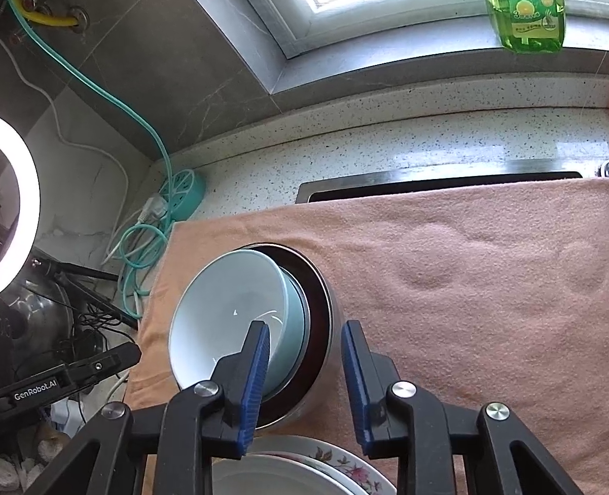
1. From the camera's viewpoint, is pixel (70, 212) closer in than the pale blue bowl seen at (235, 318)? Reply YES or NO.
NO
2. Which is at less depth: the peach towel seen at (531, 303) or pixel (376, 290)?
The peach towel seen at (531, 303)
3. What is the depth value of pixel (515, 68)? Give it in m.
0.27 m
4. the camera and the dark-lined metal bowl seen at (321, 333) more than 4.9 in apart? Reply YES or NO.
YES
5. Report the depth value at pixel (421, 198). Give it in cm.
28 cm
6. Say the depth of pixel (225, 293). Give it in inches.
9 in
